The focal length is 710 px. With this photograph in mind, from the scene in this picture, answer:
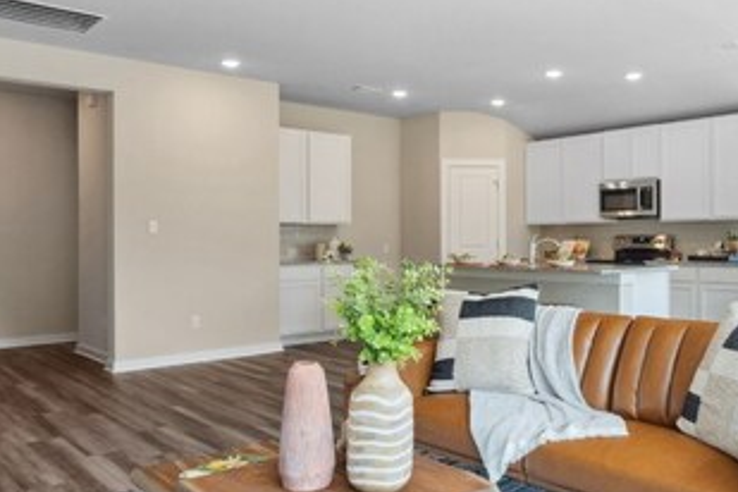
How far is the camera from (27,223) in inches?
323

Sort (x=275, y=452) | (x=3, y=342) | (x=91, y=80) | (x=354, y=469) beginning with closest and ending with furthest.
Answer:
(x=354, y=469) < (x=275, y=452) < (x=91, y=80) < (x=3, y=342)

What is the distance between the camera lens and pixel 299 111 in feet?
26.6

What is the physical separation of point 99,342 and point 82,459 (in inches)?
128

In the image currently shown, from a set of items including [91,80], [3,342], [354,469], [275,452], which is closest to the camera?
[354,469]

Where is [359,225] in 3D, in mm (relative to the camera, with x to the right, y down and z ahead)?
(-62, -239, 8506)

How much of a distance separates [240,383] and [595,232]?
4539 millimetres

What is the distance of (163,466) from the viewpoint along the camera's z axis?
232cm

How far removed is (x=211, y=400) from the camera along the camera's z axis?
5.30m

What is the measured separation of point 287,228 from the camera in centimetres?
826

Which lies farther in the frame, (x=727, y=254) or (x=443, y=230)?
(x=443, y=230)

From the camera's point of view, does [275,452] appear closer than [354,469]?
No

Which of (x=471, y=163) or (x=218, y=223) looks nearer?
(x=218, y=223)

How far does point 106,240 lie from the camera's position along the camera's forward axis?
265 inches

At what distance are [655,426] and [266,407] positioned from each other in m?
2.94

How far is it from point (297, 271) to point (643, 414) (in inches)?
209

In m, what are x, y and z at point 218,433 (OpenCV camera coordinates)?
(-0.85, 1.11, 4.42)

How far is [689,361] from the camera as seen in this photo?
273 centimetres

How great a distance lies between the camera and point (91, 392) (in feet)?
18.5

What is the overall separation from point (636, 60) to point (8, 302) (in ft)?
21.9

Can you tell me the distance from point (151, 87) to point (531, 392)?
4720mm

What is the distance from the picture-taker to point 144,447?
4191mm

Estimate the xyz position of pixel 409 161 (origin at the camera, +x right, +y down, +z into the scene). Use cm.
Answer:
(53, -101, 856)
